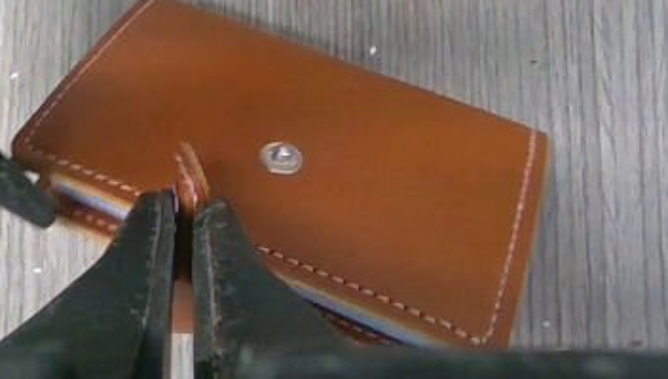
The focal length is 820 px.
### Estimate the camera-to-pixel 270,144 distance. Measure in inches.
6.9

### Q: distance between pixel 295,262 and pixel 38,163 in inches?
2.2

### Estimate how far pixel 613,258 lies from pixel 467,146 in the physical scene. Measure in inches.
2.1

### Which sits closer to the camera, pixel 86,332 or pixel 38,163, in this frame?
pixel 86,332

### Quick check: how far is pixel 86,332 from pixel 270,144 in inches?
3.8

